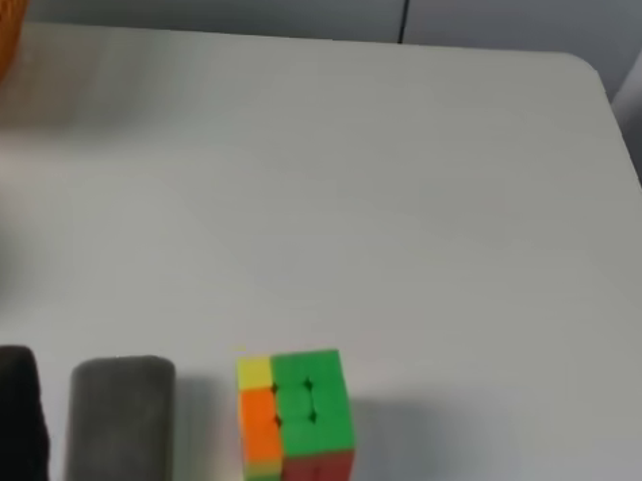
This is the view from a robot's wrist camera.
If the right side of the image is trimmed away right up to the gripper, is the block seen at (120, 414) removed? No
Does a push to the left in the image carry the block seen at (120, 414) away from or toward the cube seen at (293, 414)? Away from
